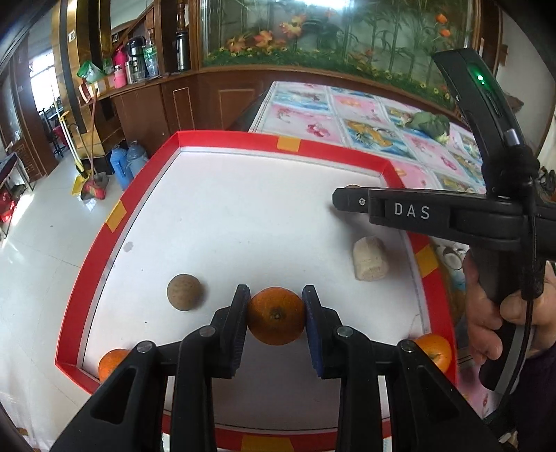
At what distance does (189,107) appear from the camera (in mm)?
1128

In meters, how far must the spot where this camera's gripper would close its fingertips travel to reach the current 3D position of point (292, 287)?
0.016

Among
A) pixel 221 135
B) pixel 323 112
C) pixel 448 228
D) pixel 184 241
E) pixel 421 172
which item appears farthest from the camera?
pixel 323 112

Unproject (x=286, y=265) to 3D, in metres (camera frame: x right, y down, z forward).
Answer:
(0.008, 0.022, 0.152)

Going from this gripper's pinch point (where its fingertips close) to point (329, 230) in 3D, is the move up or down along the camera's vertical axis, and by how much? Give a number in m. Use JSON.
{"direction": "up", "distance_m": 0.039}

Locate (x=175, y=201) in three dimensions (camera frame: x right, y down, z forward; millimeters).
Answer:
(-92, -31, 180)

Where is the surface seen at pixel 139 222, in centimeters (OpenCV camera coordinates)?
(-12.0, -1.2, 16.2)

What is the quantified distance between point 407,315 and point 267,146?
218 millimetres

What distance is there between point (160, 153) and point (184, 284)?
0.501 ft

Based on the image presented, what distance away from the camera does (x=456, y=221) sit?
0.201 feet

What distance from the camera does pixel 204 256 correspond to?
0.149m

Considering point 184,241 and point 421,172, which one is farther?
point 421,172

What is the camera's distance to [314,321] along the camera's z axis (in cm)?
8.5

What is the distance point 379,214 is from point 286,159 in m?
0.166

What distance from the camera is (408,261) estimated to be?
16.5cm

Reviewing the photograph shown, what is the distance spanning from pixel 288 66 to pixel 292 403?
1.385 m

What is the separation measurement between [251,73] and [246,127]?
1.041 m

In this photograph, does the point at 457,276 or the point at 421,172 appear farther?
the point at 421,172

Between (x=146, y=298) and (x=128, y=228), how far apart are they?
0.069m

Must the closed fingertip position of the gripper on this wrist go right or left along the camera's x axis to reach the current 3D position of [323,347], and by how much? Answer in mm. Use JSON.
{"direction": "right", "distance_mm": 18}

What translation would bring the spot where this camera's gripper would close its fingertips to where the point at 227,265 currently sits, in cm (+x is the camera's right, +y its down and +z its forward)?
(-3.3, -1.4, 1.7)

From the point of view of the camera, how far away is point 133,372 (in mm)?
50

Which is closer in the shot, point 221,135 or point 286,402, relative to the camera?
point 286,402

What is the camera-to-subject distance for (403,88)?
953 mm

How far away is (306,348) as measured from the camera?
0.116 meters

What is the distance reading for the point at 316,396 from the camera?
0.099 meters

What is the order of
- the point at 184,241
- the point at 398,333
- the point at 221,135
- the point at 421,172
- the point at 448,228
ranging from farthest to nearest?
the point at 421,172, the point at 221,135, the point at 184,241, the point at 398,333, the point at 448,228
